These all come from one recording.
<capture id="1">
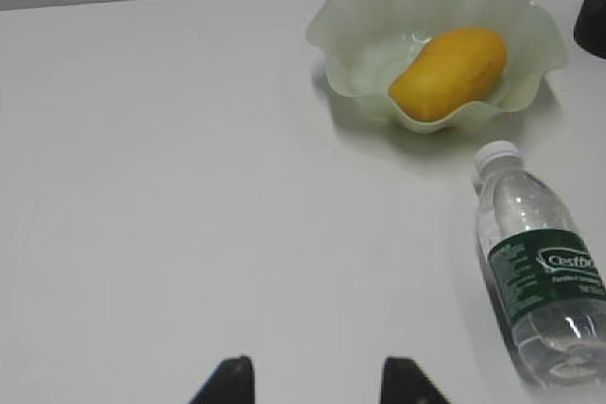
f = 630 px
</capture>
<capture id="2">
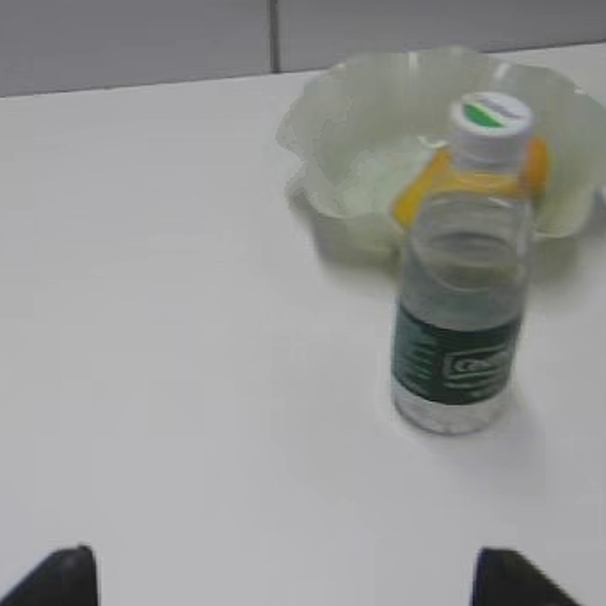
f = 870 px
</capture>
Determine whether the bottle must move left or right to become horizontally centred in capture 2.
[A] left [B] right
[A]
